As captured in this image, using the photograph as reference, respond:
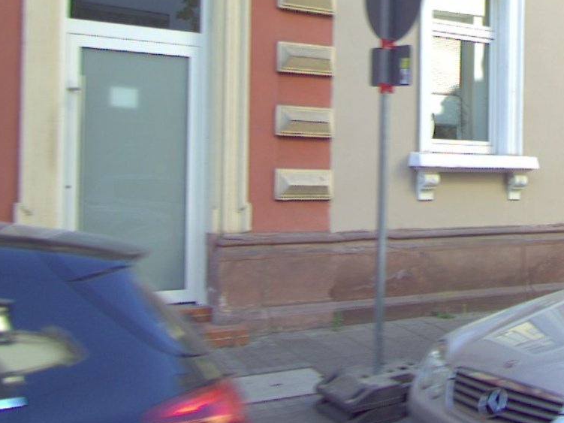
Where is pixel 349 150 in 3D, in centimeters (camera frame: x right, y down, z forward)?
(64, -54, 682)

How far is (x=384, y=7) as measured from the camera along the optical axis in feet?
13.5

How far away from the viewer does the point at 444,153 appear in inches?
277

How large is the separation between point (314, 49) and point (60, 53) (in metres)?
2.06

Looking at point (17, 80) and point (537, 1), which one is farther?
point (537, 1)

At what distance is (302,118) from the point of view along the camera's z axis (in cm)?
651

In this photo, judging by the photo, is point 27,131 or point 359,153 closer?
point 27,131

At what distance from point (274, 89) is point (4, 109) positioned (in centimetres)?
212

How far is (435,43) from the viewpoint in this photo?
26.3 feet

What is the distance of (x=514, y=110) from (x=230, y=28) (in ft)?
10.5

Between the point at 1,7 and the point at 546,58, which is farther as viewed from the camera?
the point at 546,58

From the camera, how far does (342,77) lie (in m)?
6.71

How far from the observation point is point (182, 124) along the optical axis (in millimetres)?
6423

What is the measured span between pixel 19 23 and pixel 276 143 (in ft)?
7.20

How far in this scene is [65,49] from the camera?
238 inches

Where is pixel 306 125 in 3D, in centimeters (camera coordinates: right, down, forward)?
(23, -73, 659)

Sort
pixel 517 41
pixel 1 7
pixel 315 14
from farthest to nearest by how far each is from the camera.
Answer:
1. pixel 517 41
2. pixel 315 14
3. pixel 1 7

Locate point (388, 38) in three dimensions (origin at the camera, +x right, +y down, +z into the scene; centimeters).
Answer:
(63, -98, 429)

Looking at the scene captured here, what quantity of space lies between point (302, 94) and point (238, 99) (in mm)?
608

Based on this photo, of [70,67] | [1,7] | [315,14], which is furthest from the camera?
[315,14]

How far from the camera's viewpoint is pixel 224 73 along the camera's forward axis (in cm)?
626

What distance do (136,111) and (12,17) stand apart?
1.15 meters

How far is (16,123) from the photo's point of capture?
223 inches
